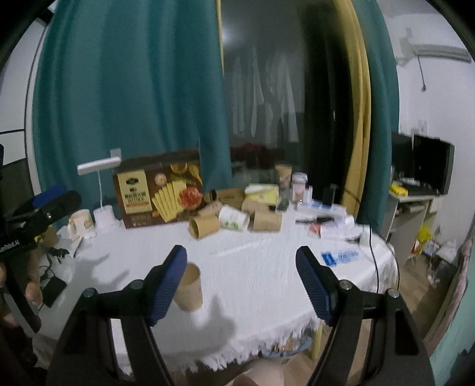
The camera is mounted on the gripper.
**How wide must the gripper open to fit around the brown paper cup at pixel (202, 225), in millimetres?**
61

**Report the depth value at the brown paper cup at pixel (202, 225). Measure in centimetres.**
53.0

